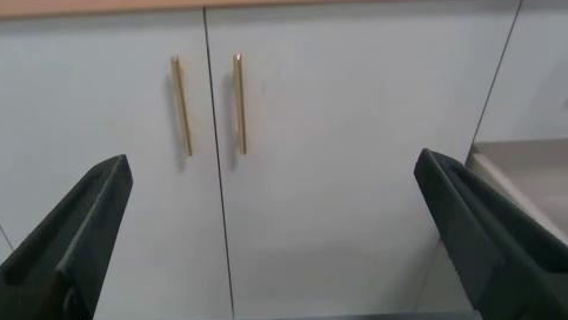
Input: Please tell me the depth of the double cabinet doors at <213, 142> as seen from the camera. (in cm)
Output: 51.7 centimeters
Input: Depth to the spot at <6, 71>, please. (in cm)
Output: 43.2 centimeters
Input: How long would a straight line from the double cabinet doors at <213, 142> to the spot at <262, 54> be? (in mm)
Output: 135 millimeters
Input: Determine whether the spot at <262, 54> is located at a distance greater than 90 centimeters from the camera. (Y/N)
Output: N
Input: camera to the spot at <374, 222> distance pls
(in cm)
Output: 63.3 centimeters
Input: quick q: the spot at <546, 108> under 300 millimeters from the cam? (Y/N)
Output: N
